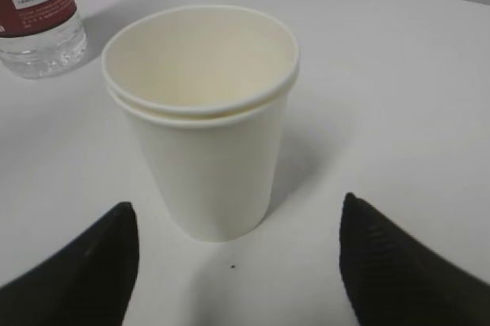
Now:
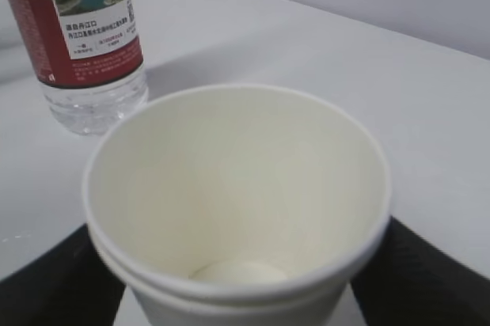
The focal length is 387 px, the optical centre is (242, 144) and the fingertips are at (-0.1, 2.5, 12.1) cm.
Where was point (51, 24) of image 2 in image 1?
out of view
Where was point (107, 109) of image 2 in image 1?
[53, 53]
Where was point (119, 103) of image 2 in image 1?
[63, 46]
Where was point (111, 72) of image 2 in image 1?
[52, 18]
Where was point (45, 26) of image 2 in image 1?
out of view
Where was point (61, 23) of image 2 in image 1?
out of view
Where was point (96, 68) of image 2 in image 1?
[40, 15]
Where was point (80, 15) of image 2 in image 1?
out of view
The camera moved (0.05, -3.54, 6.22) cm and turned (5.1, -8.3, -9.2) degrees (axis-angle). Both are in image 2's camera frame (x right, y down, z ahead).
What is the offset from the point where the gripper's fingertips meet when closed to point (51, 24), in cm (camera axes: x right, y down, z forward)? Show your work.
Match in image 1: out of view, so can't triangulate
Estimated depth ~ 20.0 cm
Right of the camera = (x - centre x) * depth / focal length = (51 - 242) * 20.0 / 387 = -9.9 cm
Down from the camera = (y - centre y) * depth / focal length = (24 - 144) * 20.0 / 387 = -6.2 cm
From the fingertips = (right, down, depth) - fingertips = (-9.9, -6.2, 20.0) - (-0.1, 2.5, 12.1) = (-9.8, -8.7, 7.9) cm
If I closed now, would that point be between the fingertips? no
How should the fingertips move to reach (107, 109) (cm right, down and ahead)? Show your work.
Match in image 1: (53, 53)
Lens distortion: small
Without the rotation = (53, 53) rotated by (-5.1, 8.3, 9.2) degrees = (134, 70)
Shift in y = 70 - 109 = -39 px
Pixels from centre = 70 - 144 = -74 px
Depth = (focal length * move down - pixels from centre * move ahead) / shift = (387 * (-3.54) - (-74) * 6.22) / (-39) = (-1369.98 - (-460.28)) / (-39) = -909.7 / (-39) = 23.3 cm
Right of the camera = (x - centre x) * depth / focal length = (107 - 242) * 23.3 / 387 = -8.1 cm
Down from the camera = (y - centre y) * depth / focal length = (109 - 144) * 23.3 / 387 = -2.1 cm
From the fingertips = (right, down, depth) - fingertips = (-8.1, -2.1, 23.3) - (-0.1, 2.5, 12.1) = (-8.0, -4.6, 11.2) cm
If I closed now, would that point be between the fingertips? no
